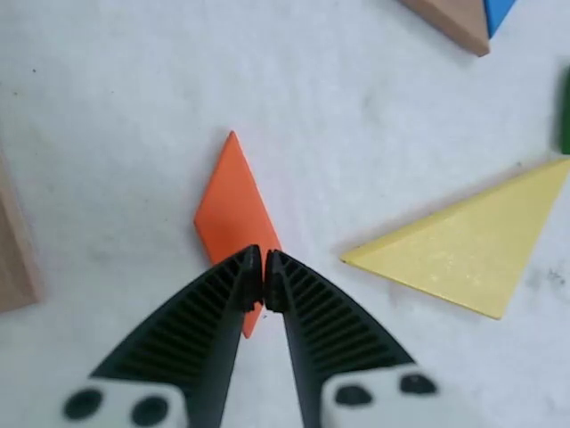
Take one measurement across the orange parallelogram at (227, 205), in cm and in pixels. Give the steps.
Physical span: about 2.6 cm
Endpoints: (194, 219), (258, 193)
Apparent span = sqrt((258 - 194)^2 + (219 - 193)^2) = 69 px
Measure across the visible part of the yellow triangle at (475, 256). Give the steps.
Physical span: about 5.0 cm
Endpoints: (453, 204), (502, 315)
Apparent span = sqrt((502 - 453)^2 + (315 - 204)^2) = 121 px
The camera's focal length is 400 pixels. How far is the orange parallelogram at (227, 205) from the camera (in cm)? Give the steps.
Depth = focal length * physical span / apparent span = 400 * 2.6 / 69 = 15.1 cm
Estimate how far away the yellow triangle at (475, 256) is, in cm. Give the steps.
Depth = focal length * physical span / apparent span = 400 * 5.0 / 121 = 16.5 cm
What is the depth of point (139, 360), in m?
0.085
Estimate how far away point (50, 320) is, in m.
0.156
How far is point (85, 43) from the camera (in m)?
0.148
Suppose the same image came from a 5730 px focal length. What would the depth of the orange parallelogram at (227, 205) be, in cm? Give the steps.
Depth = focal length * physical span / apparent span = 5730 * 2.6 / 69 = 215.9 cm
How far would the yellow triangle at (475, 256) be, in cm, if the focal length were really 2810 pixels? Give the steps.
Depth = focal length * physical span / apparent span = 2810 * 5.0 / 121 = 116.1 cm
